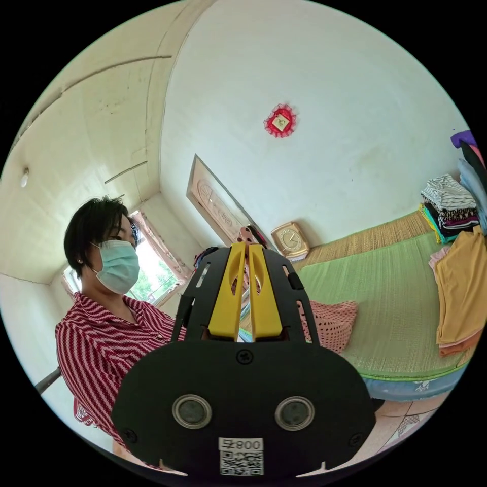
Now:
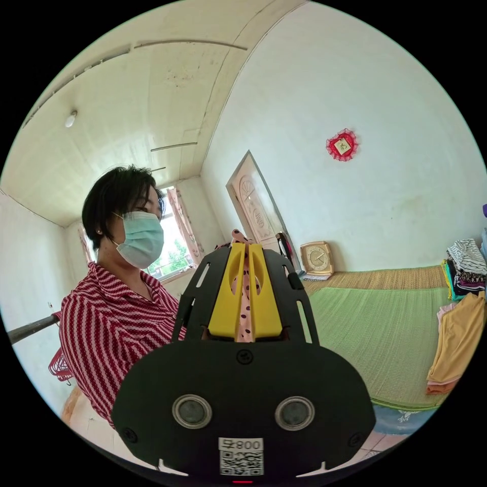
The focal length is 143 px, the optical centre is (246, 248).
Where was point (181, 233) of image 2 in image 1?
[157, 254]
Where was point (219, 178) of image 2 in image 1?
[178, 189]
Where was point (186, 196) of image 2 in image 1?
[152, 216]
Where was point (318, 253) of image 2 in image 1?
[290, 235]
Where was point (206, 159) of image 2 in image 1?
[161, 174]
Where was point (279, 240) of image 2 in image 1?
[250, 232]
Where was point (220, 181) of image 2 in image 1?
[180, 192]
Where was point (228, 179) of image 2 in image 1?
[186, 188]
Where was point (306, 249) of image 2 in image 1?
[277, 234]
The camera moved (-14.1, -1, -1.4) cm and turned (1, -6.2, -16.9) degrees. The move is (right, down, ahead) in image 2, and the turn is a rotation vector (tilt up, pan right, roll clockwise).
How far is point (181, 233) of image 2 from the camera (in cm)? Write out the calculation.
In image 1: (157, 254)
Lens distortion: too large to triangulate
Depth by eye ≈ 315.6 cm
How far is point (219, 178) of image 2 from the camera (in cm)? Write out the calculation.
In image 1: (178, 189)
Lens distortion: too large to triangulate
Depth by eye ≈ 266.9 cm
